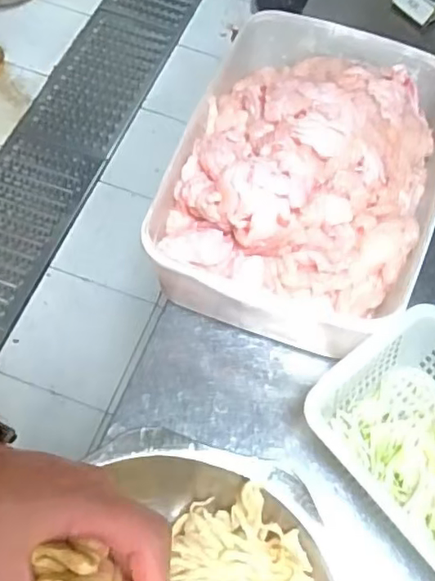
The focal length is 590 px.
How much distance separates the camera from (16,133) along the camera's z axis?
169.6cm

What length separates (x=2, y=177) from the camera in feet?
5.424

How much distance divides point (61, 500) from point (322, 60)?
2.041 feet

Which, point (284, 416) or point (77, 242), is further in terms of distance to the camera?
point (77, 242)

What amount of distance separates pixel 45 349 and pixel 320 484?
1.015 meters

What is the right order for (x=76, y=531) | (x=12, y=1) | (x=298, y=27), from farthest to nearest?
(x=12, y=1)
(x=298, y=27)
(x=76, y=531)

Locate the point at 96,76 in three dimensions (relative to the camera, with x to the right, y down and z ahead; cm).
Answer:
(-36.8, -65.4, 182.3)

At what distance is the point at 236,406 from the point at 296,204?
0.218 meters

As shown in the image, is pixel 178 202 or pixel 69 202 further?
pixel 69 202

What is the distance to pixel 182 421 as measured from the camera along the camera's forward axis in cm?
61.3

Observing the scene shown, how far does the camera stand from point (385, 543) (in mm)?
569

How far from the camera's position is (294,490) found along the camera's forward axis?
51.4 cm

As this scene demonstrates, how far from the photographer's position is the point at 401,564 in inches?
22.06

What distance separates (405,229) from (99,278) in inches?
40.87

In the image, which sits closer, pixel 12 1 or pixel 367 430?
pixel 367 430

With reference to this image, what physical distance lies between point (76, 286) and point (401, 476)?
1.112 metres

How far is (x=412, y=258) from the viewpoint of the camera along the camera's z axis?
0.609 meters

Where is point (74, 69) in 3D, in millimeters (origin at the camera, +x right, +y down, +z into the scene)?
(-436, -675, 1826)

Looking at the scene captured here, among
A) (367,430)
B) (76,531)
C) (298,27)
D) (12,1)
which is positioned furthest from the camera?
(12,1)

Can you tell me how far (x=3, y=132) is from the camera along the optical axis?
1.701m

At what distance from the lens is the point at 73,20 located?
1904 mm

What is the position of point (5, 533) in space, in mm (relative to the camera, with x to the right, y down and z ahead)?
(-94, 108, 263)

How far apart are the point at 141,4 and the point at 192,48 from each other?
258mm
